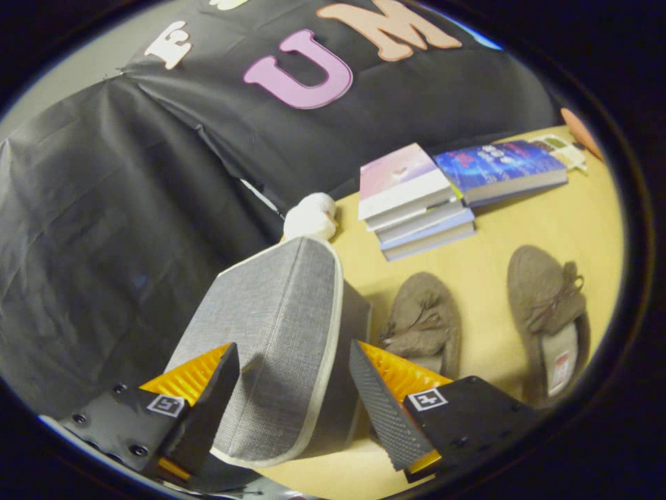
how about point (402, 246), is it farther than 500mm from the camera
no
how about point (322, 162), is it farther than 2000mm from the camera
no
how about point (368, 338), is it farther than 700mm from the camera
no
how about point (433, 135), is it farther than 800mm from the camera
no
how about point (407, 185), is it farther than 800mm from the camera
no
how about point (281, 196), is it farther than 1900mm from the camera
no
